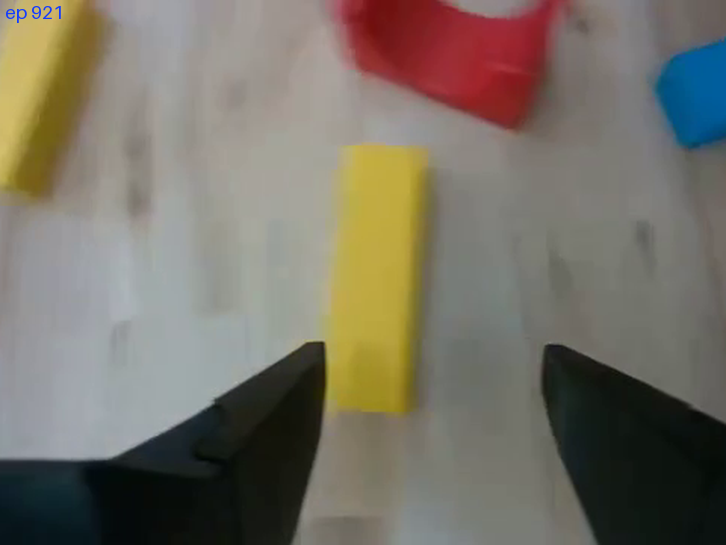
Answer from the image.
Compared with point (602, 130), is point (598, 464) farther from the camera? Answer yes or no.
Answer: no
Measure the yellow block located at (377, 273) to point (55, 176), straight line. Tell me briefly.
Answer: 12.6 centimetres
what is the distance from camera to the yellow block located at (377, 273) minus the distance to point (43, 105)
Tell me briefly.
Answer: Approximately -2.9 centimetres.
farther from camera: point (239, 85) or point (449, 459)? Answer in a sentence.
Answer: That would be point (239, 85).
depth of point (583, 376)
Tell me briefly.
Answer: Roughly 8.3 centimetres from the viewpoint.
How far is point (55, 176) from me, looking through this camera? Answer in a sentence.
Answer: I'd say 18.1 centimetres.
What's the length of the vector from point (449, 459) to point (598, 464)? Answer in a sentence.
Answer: I get 6.5 centimetres.
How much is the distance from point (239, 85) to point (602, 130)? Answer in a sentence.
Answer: My estimate is 12.2 centimetres.
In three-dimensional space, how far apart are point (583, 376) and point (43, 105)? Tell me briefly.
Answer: Best guess: 18.7 centimetres.
